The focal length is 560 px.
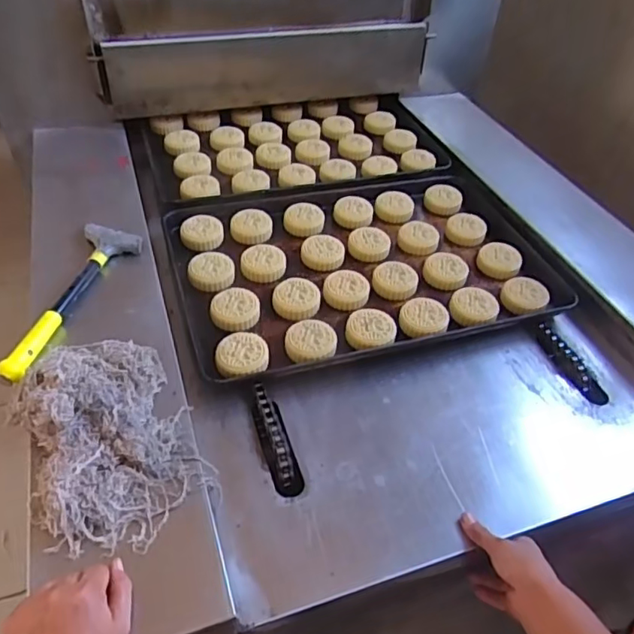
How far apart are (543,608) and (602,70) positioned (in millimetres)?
1541

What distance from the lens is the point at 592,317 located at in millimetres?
877

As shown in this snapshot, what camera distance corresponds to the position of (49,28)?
1004 mm

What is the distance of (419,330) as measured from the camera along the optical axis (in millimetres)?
802

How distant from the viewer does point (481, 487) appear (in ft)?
2.19

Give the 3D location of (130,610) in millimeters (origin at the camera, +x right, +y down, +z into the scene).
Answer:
(-165, 259, 491)

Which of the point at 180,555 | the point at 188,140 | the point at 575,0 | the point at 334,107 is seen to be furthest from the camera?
the point at 575,0

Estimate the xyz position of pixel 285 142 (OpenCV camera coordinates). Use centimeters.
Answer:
(-6.6, -37.0, 117.7)

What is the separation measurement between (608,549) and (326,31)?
1.34 m

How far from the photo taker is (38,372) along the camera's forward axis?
0.61 metres

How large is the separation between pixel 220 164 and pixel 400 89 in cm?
48.8

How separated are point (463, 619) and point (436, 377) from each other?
0.86 m

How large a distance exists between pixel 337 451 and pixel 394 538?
0.407 ft

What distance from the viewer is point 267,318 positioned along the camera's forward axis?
83.4 centimetres

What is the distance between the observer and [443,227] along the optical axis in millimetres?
1003

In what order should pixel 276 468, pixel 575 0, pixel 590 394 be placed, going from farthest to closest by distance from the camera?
1. pixel 575 0
2. pixel 590 394
3. pixel 276 468

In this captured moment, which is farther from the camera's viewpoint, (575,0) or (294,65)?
(575,0)

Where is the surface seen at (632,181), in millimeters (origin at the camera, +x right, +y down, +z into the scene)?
(860, -370, 1516)

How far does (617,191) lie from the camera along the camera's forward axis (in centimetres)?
156.6

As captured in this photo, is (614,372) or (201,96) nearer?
(614,372)

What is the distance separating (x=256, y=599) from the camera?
0.57 metres

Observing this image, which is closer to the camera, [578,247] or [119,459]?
[119,459]

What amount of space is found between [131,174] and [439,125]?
681 mm
